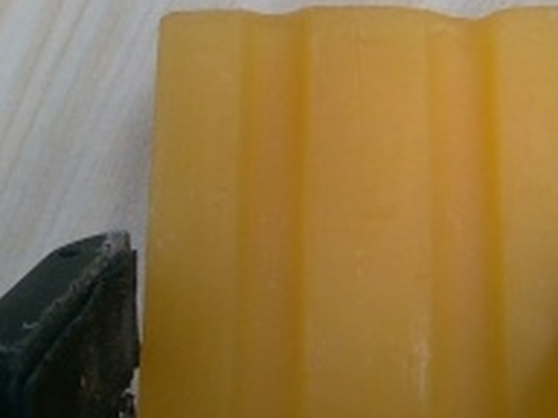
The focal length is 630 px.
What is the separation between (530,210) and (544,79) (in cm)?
2.2

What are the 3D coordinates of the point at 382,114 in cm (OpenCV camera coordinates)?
(1.7, -1.5, 10.2)

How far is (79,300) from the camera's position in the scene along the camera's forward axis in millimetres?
77

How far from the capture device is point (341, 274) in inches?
3.83

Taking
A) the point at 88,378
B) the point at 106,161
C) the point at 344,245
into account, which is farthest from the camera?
the point at 106,161

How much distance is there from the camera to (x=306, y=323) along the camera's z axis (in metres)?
0.10

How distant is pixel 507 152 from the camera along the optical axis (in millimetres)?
98

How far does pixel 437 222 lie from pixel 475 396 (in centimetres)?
2.7

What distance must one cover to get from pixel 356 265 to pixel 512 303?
25 millimetres

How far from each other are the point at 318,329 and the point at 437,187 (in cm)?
2.9

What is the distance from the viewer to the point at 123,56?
0.472 ft

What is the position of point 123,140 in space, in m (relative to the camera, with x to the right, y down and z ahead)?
(-0.034, -0.015, 0.140)

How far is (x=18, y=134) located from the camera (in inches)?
5.62

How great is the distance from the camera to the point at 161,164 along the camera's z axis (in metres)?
0.10

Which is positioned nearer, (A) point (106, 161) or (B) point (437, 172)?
(B) point (437, 172)

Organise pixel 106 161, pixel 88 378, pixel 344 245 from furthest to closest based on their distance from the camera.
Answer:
pixel 106 161, pixel 344 245, pixel 88 378

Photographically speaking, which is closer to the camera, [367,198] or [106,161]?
[367,198]

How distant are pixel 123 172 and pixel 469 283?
0.258ft

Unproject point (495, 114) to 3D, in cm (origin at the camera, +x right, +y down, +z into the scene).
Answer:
(3.5, -1.5, 10.0)

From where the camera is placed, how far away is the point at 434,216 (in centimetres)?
9.8

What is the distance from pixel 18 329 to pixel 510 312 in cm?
6.8

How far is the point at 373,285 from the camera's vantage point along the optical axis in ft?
0.32
